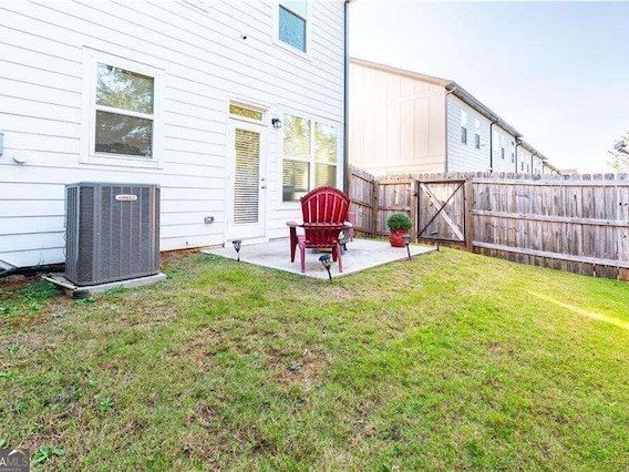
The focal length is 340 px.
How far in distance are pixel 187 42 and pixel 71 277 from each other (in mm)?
3787

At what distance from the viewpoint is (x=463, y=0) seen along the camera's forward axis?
9486 millimetres

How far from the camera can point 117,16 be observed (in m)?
4.35

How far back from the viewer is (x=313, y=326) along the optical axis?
2672mm

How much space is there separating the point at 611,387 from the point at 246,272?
3214 mm

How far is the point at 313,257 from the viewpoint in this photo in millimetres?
4863

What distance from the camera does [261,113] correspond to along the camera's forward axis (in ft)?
20.4

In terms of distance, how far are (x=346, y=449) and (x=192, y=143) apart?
15.4 feet

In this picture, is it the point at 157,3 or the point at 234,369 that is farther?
the point at 157,3

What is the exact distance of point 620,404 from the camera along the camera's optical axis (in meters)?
2.13

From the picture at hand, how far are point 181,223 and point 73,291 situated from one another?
2195 mm

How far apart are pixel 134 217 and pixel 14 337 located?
136cm

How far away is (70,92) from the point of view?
12.9ft

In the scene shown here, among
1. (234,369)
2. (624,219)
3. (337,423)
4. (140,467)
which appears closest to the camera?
(140,467)

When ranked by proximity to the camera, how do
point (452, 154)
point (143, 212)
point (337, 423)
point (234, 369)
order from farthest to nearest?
point (452, 154) > point (143, 212) > point (234, 369) > point (337, 423)

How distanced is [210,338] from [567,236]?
6.90 m

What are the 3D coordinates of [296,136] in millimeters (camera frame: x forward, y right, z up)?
(6764, -365, 1952)

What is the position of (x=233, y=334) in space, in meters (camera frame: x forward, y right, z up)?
(2.47, -0.59, -0.71)

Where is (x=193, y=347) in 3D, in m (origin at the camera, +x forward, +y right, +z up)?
(2.25, -0.80, -0.73)

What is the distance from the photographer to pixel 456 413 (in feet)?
6.15

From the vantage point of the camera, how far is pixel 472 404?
6.41ft

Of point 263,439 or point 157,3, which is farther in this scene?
point 157,3

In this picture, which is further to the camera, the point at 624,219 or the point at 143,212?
the point at 624,219
